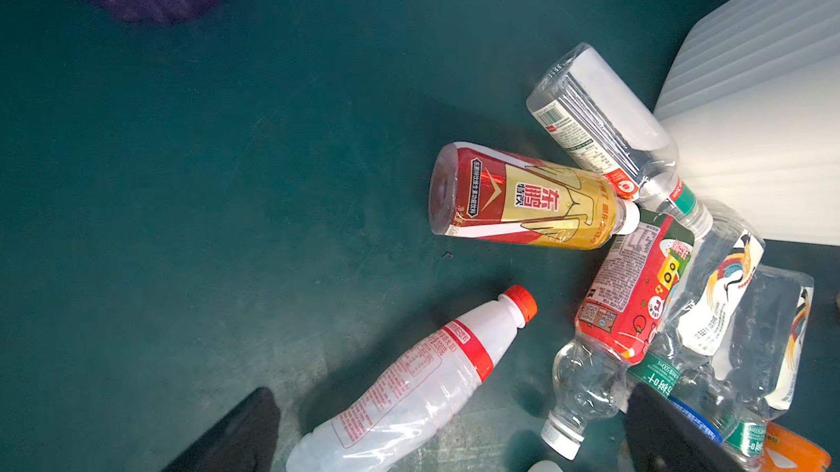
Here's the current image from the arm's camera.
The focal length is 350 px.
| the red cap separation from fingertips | 210 millimeters |
